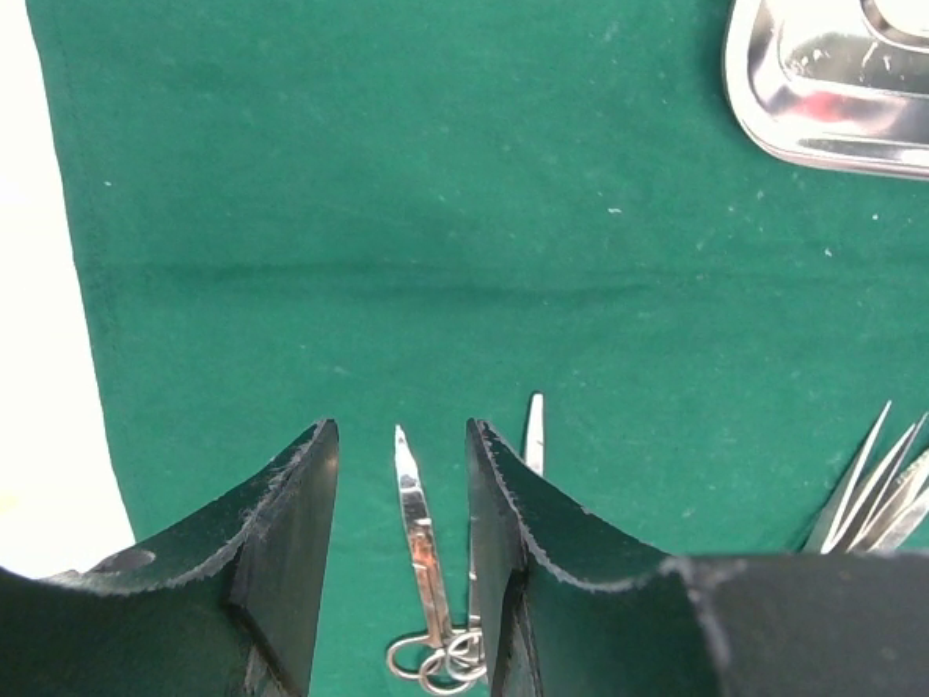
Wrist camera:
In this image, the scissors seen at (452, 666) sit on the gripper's right.
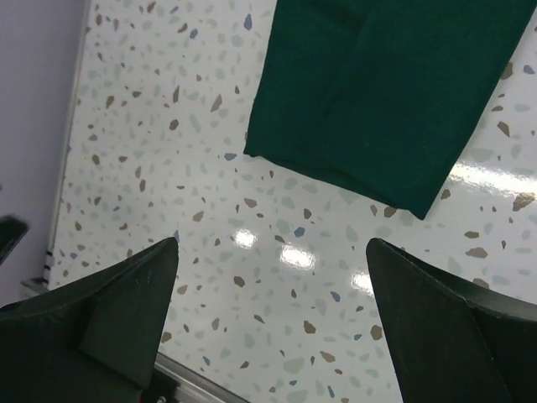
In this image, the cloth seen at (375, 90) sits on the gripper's right.
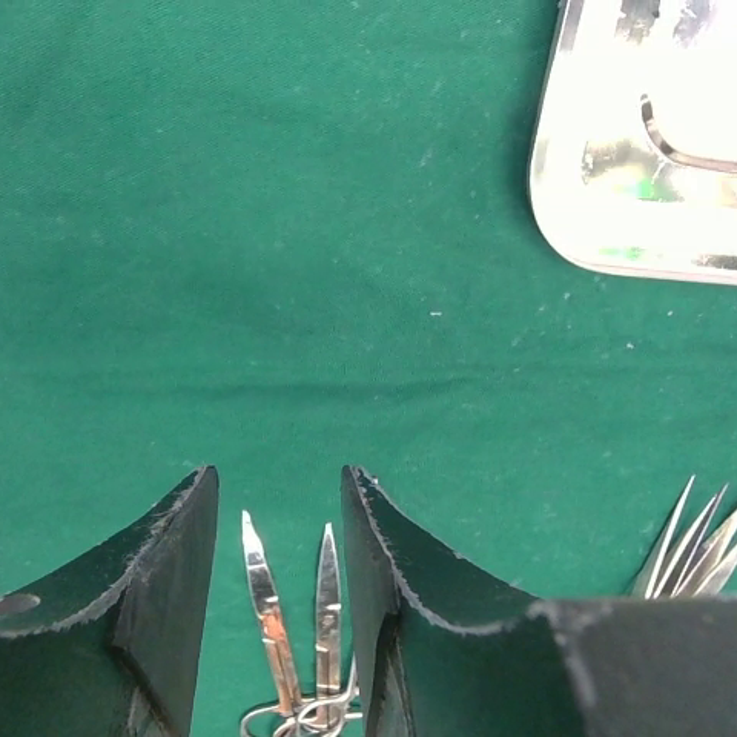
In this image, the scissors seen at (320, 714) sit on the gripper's right.
